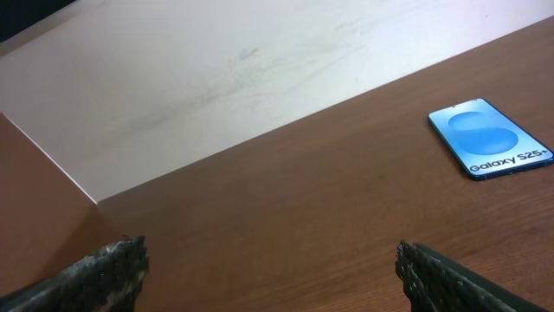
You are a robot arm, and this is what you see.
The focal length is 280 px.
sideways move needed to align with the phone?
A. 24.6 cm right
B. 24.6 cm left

A.

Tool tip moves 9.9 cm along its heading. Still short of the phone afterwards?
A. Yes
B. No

A.

